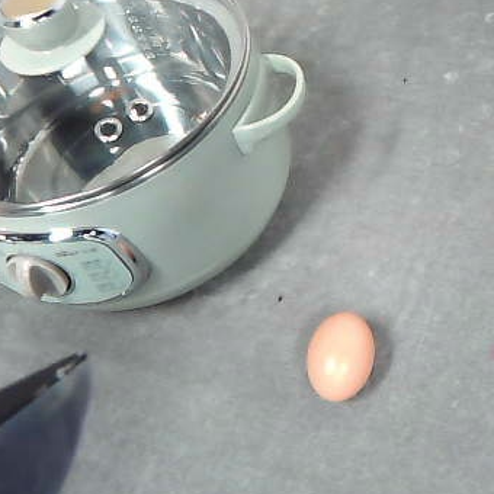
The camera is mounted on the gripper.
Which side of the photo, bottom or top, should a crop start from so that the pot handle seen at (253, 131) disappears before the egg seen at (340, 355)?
top
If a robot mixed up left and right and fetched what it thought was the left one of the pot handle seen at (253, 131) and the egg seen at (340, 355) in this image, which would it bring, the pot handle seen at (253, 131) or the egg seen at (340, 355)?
the egg
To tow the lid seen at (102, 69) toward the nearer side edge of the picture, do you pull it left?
yes
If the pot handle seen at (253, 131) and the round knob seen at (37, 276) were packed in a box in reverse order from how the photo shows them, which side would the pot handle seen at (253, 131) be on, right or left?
left
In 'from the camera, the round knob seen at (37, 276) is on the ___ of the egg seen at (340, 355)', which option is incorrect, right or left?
right
